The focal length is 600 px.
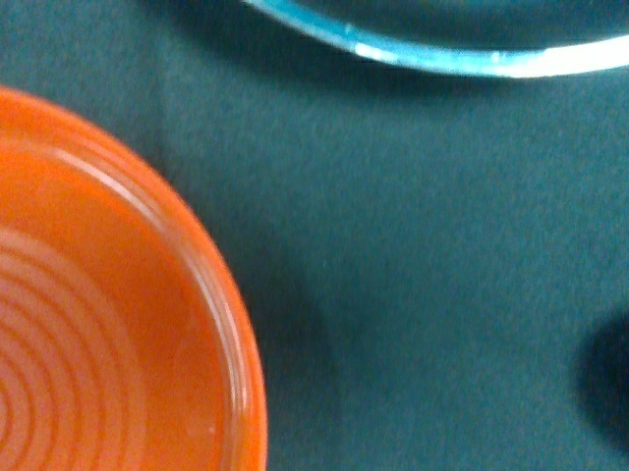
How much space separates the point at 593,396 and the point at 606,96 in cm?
8.8

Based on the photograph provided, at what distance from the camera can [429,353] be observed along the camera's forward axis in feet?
0.579

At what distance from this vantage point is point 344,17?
173 millimetres

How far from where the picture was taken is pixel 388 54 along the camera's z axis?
0.140 metres

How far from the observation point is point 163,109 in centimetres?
17.8

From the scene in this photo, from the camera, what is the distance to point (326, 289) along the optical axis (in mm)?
177

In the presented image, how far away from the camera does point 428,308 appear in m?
0.177

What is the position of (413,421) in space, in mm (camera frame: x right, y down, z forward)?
(29, 54, 176)

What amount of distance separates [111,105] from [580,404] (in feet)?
0.536

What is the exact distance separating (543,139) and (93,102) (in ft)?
0.437

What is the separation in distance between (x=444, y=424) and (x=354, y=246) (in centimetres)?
5.8

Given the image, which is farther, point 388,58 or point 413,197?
point 413,197

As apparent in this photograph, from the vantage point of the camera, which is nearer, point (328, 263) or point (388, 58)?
point (388, 58)

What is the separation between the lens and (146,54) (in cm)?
17.9

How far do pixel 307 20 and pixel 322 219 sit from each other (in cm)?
5.9

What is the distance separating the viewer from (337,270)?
17.7 cm

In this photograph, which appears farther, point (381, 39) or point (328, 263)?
point (328, 263)

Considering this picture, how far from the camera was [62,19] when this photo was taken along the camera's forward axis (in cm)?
17.9

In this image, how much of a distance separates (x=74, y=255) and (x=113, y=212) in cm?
1.7

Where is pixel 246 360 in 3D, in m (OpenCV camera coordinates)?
(-0.018, 0.033, 0.158)

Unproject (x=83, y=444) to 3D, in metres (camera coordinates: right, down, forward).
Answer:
(-0.067, 0.060, 0.175)
